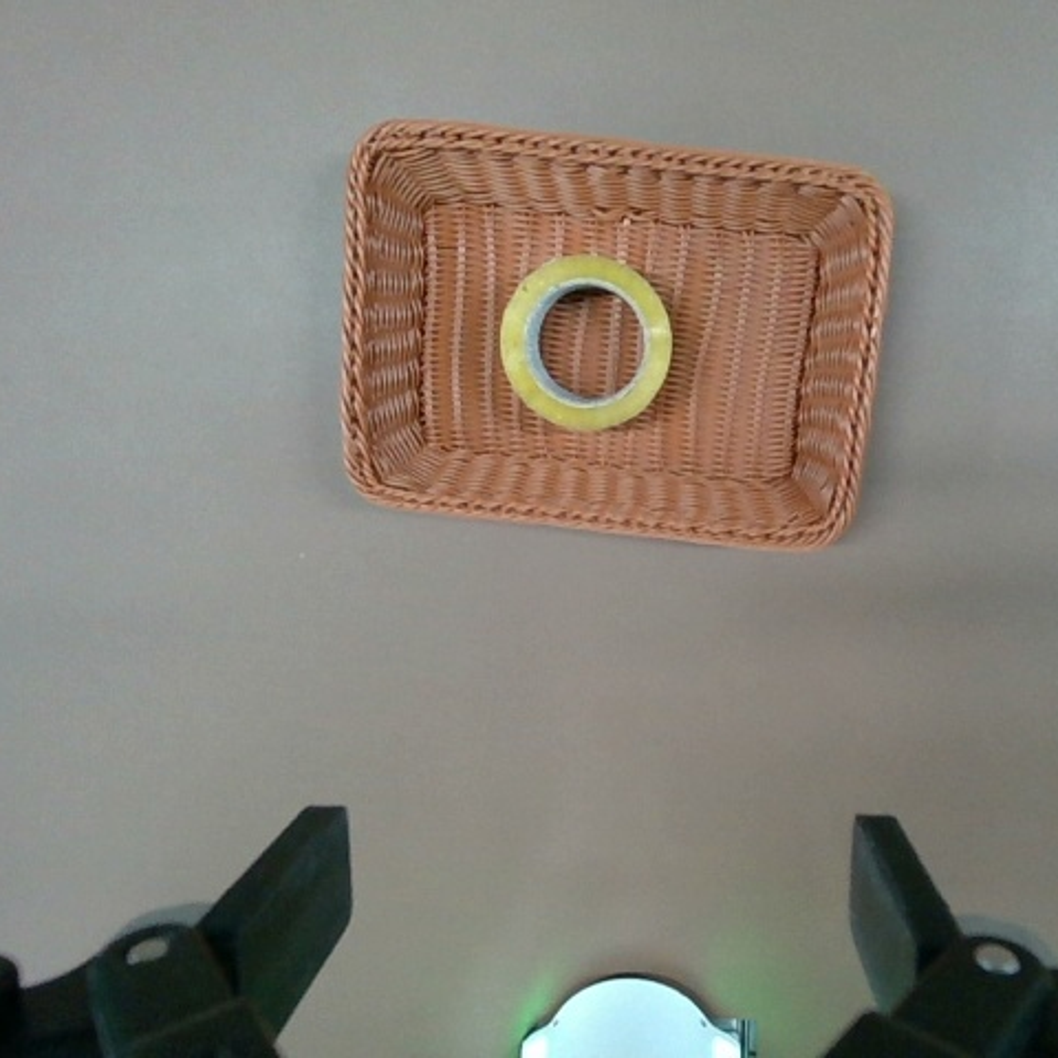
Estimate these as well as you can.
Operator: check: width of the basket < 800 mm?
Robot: Yes
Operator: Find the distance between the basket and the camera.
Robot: 592 mm
